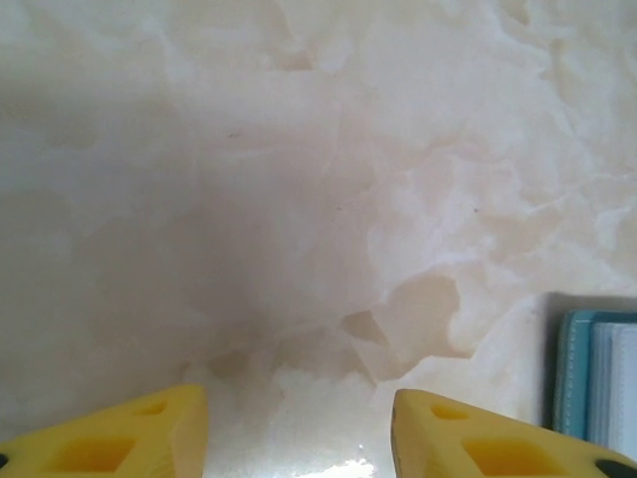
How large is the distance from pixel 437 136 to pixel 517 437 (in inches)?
3.60

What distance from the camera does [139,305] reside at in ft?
0.329

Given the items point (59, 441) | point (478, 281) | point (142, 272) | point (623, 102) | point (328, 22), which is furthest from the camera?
point (623, 102)

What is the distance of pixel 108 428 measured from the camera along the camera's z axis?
0.070 metres

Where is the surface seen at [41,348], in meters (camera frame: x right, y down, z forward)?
(-0.055, 0.022, 0.091)

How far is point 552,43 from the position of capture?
0.166 metres

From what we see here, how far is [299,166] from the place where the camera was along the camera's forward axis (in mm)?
119

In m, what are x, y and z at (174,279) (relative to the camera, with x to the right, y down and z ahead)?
(-0.032, 0.009, 0.104)

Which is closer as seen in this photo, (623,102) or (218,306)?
(218,306)

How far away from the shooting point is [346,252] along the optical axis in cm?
12.5

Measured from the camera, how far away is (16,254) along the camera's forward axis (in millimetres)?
90

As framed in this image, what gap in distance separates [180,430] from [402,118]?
100 mm

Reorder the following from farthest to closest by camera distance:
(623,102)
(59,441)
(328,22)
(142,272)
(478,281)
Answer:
(623,102) → (478,281) → (328,22) → (142,272) → (59,441)

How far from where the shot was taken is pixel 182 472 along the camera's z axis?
0.075 m

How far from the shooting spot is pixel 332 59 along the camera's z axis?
125 mm

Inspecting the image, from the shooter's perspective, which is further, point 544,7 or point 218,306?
point 544,7

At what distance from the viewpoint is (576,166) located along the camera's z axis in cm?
17.0

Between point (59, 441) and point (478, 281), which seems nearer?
point (59, 441)

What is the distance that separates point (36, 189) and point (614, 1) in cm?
20.9

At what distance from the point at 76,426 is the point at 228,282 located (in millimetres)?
46

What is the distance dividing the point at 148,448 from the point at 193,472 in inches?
0.84

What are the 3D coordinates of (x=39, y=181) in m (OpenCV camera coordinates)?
(-0.056, -0.012, 0.092)

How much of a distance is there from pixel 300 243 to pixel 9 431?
0.073 meters
